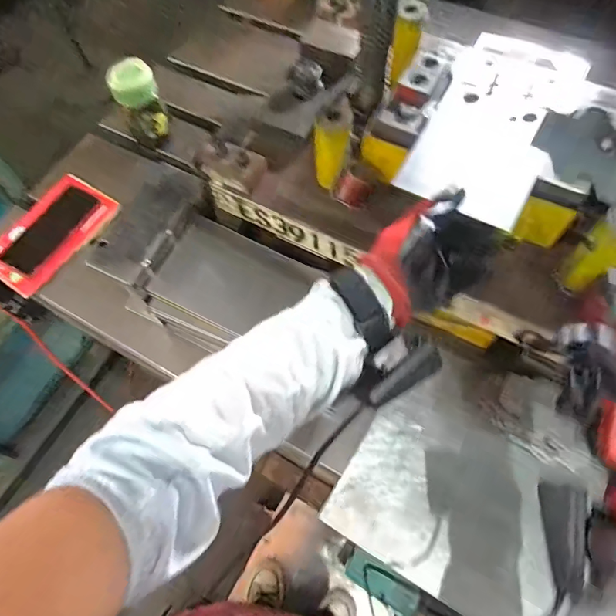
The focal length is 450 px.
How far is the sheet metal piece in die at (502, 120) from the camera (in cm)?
48.1
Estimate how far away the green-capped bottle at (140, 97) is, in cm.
71.0
